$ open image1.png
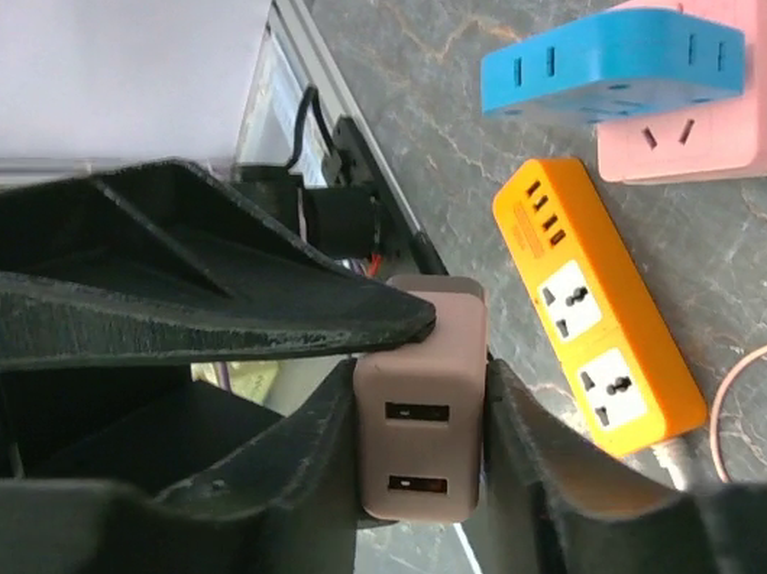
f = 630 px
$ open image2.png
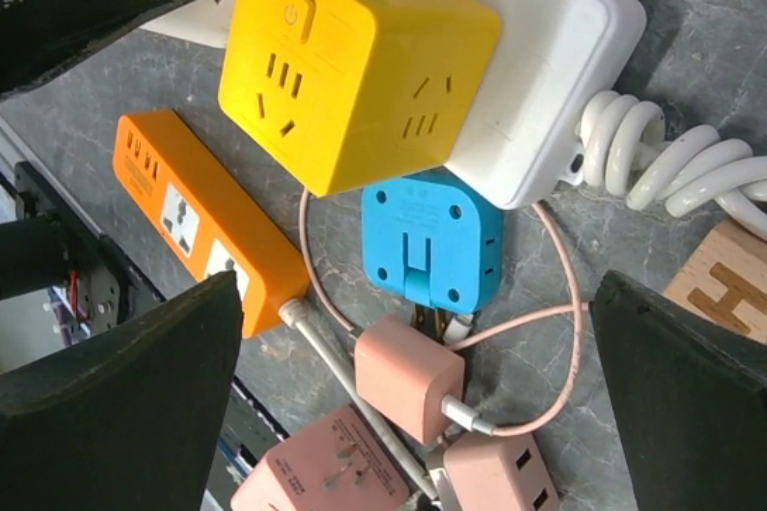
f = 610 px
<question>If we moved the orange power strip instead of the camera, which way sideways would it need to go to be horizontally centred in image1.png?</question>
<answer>Left</answer>
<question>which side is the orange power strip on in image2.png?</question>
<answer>Left</answer>
